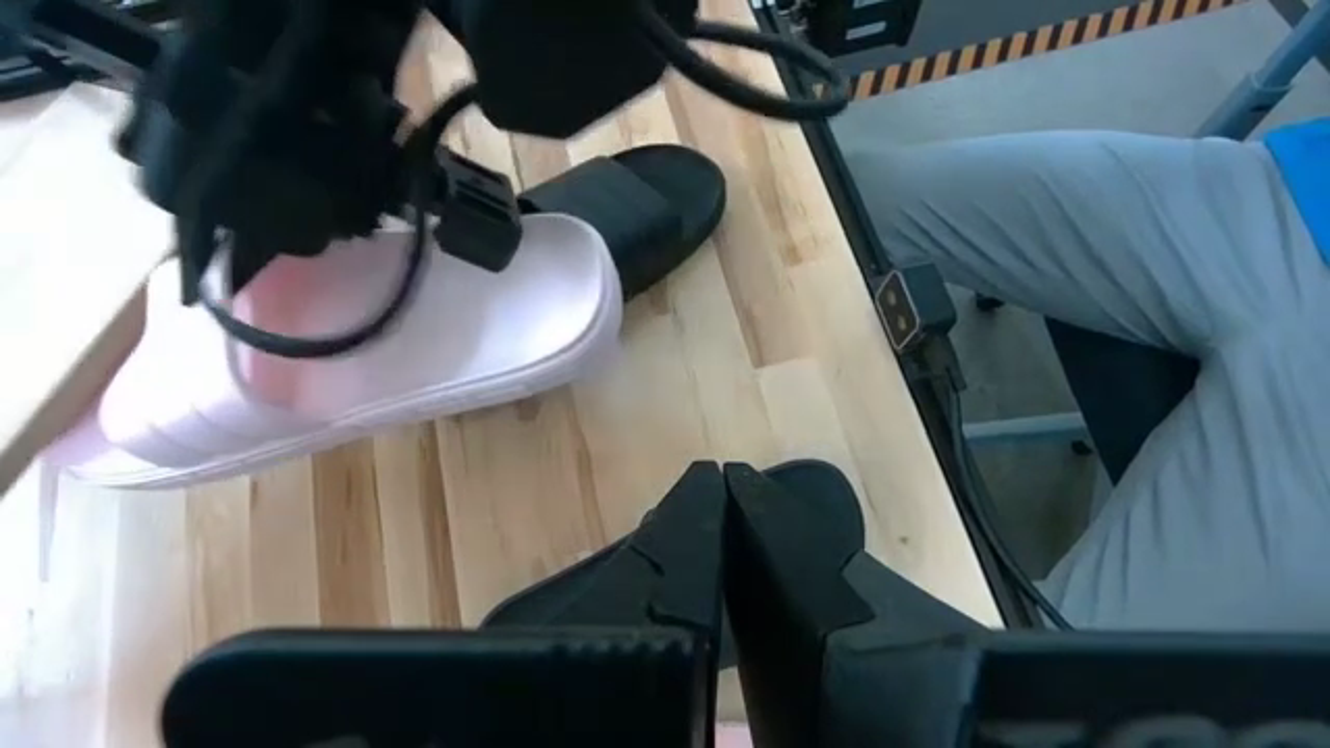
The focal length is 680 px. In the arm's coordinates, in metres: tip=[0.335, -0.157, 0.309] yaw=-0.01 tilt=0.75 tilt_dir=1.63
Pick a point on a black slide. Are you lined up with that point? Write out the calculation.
Black slide: pixel (645, 194)
Where the gripper would land if it went straight down: (726, 620)
Offset right in the picture ≈ -0.046 m
Offset up in the picture ≈ 0.273 m
Picture right, in the arm's axes = (cos(yaw), sin(yaw)) = (cos(-0.01), sin(-0.01)) = (1.000, -0.010)
Picture up, in the arm's axes = (-sin(yaw), cos(yaw)) = (0.010, 1.000)
Move = offset right × picture right + offset up × picture up = -0.046 × (1.000, -0.010) + 0.273 × (0.010, 1.000) = (-0.043, 0.273) m
Goal = tip + move = (0.335, -0.157) + (-0.043, 0.273) = (0.292, 0.116) m
Length of the move = √((-0.043)² + 0.273²) = 0.276 m
Lined up (within 0.02 m)? 0.276 ≥ 0.02, so no
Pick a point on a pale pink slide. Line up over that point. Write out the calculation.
Pale pink slide: pixel (215, 408)
Where the gripper would land if it went straight down: (726, 620)
Offset right in the picture ≈ -0.195 m
Offset up in the picture ≈ 0.066 m
Picture right, in the arm's axes = (cos(yaw), sin(yaw)) = (cos(-0.01), sin(-0.01)) = (1.000, -0.010)
Picture up, in the arm's axes = (-sin(yaw), cos(yaw)) = (0.010, 1.000)
Move = offset right × picture right + offset up × picture up = -0.195 × (1.000, -0.010) + 0.066 × (0.010, 1.000) = (-0.194, 0.068) m
Goal = tip + move = (0.335, -0.157) + (-0.194, 0.068) = (0.141, -0.089) m
Length of the move = √((-0.194)² + 0.068²) = 0.206 m
Lined up already (within 0.02 m)? 0.206 ≥ 0.02, so no
